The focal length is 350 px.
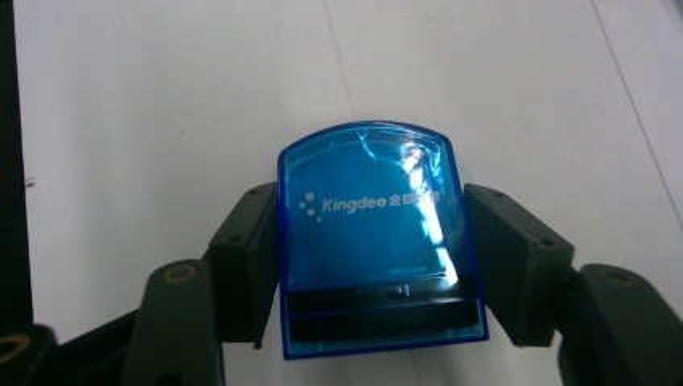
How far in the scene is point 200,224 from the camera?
11.0cm

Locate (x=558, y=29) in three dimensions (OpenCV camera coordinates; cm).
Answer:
(7.6, -5.7, 12.2)

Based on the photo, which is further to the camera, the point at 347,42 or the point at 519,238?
the point at 347,42

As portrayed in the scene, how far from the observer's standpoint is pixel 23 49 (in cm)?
12.0

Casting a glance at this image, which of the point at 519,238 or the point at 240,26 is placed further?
the point at 240,26

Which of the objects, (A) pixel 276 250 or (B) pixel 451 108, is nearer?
(A) pixel 276 250

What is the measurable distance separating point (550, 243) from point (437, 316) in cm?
2.7

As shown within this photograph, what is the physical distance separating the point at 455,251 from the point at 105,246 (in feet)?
0.342

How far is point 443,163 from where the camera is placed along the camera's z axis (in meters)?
0.083

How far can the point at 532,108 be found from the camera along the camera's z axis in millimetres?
117

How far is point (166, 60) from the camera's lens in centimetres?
12.0

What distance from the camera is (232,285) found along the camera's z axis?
6.8 cm

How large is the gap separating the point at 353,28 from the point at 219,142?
6.1 centimetres

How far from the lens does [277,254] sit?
81mm

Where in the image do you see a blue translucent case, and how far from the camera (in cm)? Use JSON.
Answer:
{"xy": [379, 234], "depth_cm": 7.9}

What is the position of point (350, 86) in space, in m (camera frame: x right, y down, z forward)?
(0.003, -0.036, 0.119)

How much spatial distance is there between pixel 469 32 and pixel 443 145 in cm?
6.2

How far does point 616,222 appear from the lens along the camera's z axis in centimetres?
11.0
